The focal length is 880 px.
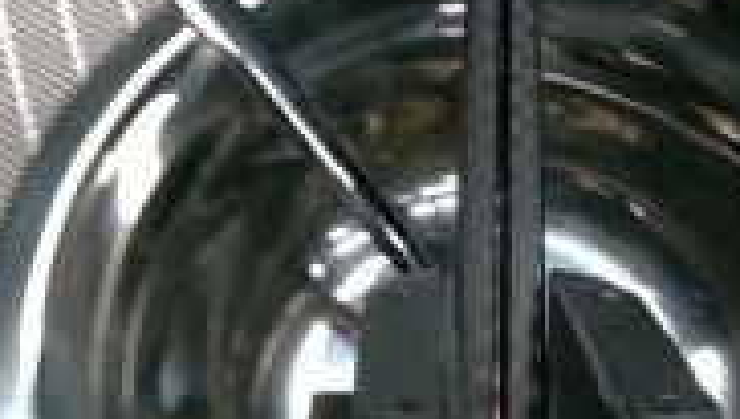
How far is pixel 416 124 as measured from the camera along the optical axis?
0.151 metres

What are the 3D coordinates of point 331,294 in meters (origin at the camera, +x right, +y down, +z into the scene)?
(-0.006, 0.015, 0.149)

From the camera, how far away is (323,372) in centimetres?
14.7

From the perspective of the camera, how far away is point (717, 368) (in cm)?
14.5

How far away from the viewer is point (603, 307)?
0.088 metres

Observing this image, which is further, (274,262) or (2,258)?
(274,262)

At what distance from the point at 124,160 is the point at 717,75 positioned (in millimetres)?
90

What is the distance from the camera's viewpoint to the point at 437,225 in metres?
0.156

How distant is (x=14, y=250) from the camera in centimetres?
11.0

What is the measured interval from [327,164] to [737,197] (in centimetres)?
6.8

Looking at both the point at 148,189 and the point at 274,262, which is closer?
the point at 148,189

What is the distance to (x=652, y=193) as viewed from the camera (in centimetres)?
15.1

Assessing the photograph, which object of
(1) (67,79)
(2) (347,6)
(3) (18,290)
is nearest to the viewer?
(3) (18,290)

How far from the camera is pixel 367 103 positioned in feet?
0.479

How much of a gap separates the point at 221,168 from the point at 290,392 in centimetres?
4.0

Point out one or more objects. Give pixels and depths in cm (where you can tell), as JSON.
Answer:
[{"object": "metal rod", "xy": [229, 34], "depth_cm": 12.6}, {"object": "black rod", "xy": [502, 54]}]

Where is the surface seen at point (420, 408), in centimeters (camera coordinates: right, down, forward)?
(0.4, 1.7, 7.3)

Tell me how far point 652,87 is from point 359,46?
0.048 metres
